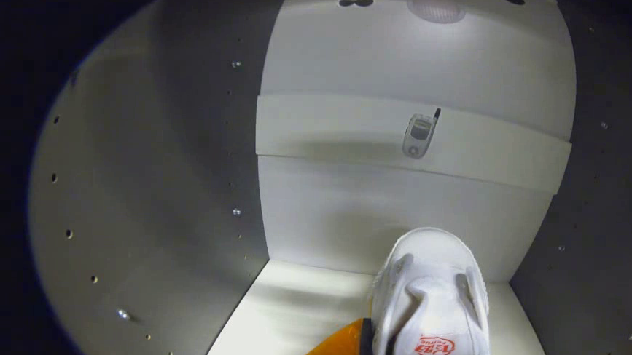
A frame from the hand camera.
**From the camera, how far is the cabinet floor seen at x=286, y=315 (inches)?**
Roughly 8.4 in.

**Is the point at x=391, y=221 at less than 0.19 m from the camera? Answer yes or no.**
no

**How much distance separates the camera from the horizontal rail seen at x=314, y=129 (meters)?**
Close to 0.234 m.

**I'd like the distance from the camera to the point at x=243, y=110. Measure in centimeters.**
It's about 22.3 cm away.

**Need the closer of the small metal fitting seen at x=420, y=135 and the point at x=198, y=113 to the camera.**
The point at x=198, y=113 is closer.

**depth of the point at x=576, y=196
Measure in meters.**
About 0.130 m.

